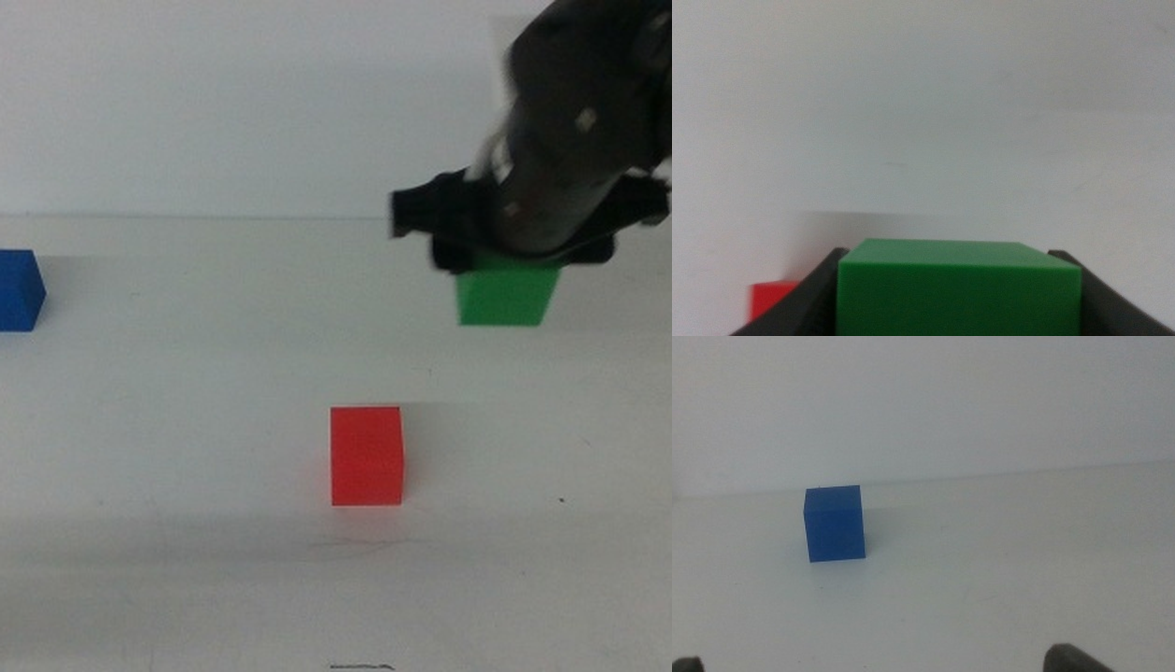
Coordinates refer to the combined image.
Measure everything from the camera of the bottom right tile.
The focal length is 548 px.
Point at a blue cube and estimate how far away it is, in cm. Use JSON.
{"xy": [834, 523], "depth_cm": 47.2}
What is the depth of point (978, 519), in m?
0.55
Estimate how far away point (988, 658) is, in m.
0.37
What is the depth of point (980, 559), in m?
0.48
